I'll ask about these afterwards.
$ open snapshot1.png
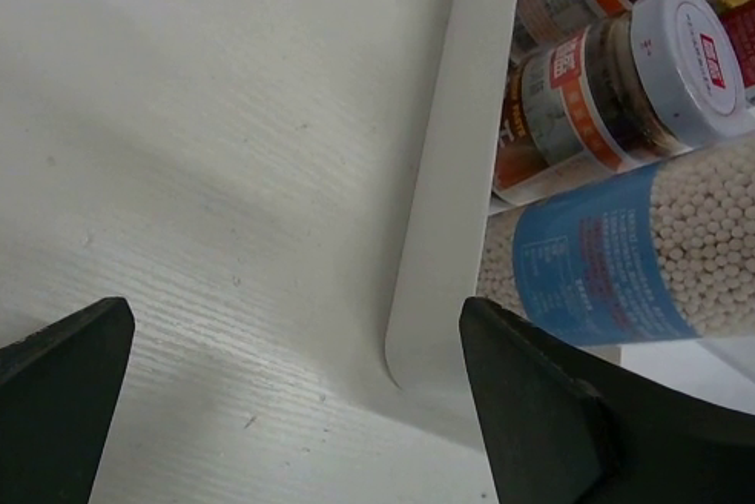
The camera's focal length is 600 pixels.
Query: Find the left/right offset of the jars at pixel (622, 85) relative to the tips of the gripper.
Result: 11.6 centimeters right
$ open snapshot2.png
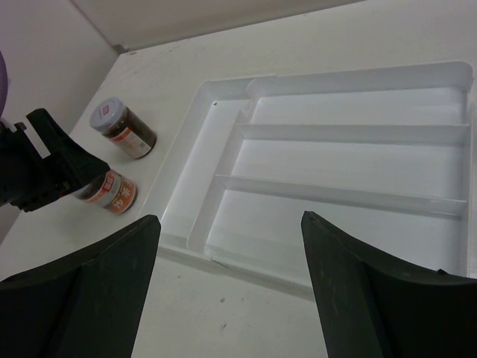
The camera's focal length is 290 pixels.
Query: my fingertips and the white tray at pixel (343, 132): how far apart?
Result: roughly 25.1 centimeters
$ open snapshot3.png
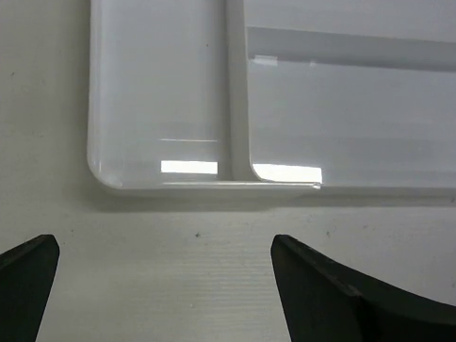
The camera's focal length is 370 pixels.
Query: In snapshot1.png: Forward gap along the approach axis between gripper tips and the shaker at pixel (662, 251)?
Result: roughly 2.7 centimeters
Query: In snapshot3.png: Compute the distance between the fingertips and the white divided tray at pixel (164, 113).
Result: roughly 12.7 centimeters
